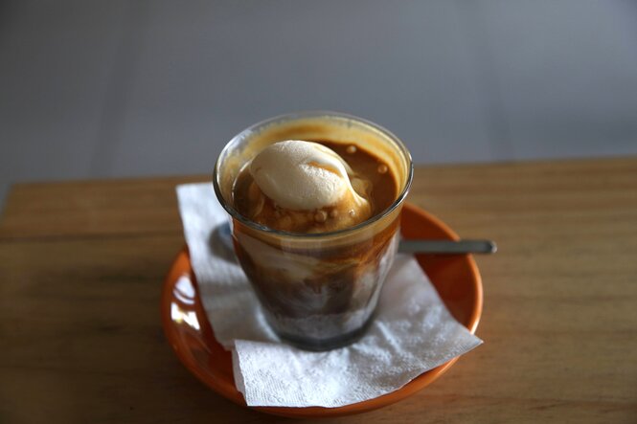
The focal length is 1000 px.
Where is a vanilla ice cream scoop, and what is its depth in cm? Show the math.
Pixel: (306, 189)
Edges: (250, 173), (371, 207)
Size in the image = √((371 − 250)² + (207 − 173)²) = 126 px
Physical size ≈ 5.2 cm
Depth = focal length × physical size / size in the image = 1000 × 5.2 / 126 = 41.3 cm
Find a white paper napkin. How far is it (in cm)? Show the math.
Pixel: (307, 372)
Edges: (197, 280), (465, 352)
Size in the image = √((465 − 197)² + (352 − 280)²) = 278 px
Physical size ≈ 12.2 cm
Depth = focal length × physical size / size in the image = 1000 × 12.2 / 278 = 43.9 cm
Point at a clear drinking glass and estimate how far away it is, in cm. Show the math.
Pixel: (321, 261)
Edges: (309, 112), (321, 349)
Size in the image = √((321 − 309)² + (349 − 112)²) = 237 px
Physical size ≈ 10.4 cm
Depth = focal length × physical size / size in the image = 1000 × 10.4 / 237 = 43.9 cm
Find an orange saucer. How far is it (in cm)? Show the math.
Pixel: (218, 361)
Edges: (172, 346), (480, 286)
Size in the image = √((480 − 172)² + (346 − 286)²) = 314 px
Physical size ≈ 14.3 cm
Depth = focal length × physical size / size in the image = 1000 × 14.3 / 314 = 45.5 cm
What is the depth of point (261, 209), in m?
0.421
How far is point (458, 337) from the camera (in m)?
0.430
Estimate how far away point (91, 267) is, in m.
0.506
